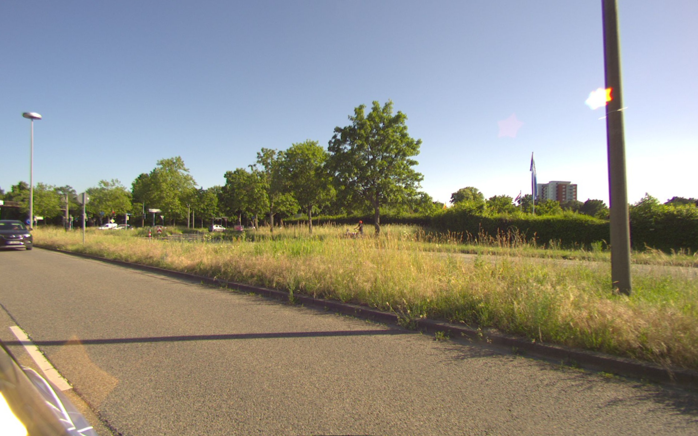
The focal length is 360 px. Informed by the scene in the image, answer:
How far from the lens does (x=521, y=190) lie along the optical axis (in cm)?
5266

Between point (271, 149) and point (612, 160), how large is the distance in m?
44.4

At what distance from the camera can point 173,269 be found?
10.7 meters

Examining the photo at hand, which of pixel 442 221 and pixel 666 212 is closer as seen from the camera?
pixel 666 212

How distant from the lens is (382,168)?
33182mm

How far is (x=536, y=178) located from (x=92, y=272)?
3456 cm

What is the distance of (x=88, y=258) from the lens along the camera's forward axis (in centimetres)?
1490

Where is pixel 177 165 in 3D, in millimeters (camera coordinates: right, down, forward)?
(-29866, -9006, 65367)

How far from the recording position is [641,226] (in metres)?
21.2

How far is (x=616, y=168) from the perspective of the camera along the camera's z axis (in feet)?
18.2

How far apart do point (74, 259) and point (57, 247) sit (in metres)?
7.31

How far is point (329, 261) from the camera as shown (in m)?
8.01

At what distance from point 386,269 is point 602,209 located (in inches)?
3000

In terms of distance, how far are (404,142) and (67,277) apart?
2873cm

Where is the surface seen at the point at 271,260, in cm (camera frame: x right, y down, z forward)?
(-174, 102, 871)

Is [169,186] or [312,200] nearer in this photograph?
[312,200]

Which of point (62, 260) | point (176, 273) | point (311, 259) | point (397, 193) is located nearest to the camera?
point (311, 259)

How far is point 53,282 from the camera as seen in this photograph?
900 cm

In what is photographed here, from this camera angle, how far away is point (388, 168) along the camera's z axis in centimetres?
3344

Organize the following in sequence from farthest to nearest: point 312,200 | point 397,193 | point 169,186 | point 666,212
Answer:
1. point 169,186
2. point 312,200
3. point 397,193
4. point 666,212

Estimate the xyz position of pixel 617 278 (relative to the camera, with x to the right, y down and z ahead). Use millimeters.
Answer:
(4625, 1021, 6125)

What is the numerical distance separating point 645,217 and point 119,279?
26.2m
